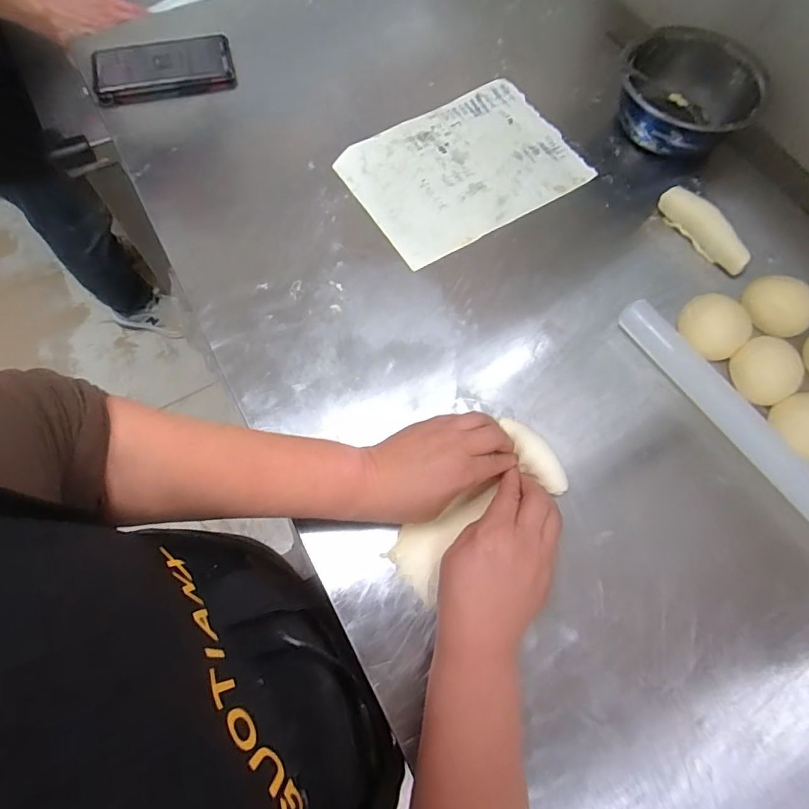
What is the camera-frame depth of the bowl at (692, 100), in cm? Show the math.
Edges: (620, 92), (766, 92)
True span across the line of sight ≈ 16.9 cm
Apparent span = 766 - 620 = 146 px
Focal length ≈ 490 px
Distance = focal length · true span / apparent span = 490 · 16.9 / 146 = 56.7 cm
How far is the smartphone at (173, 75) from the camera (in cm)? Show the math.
Edges: (92, 80), (232, 61)
True span across the line of sight ≈ 17.2 cm
Apparent span = √((232 - 92)² + (80 - 61)²) = 141 px
Distance = focal length · true span / apparent span = 490 · 17.2 / 141 = 59.8 cm
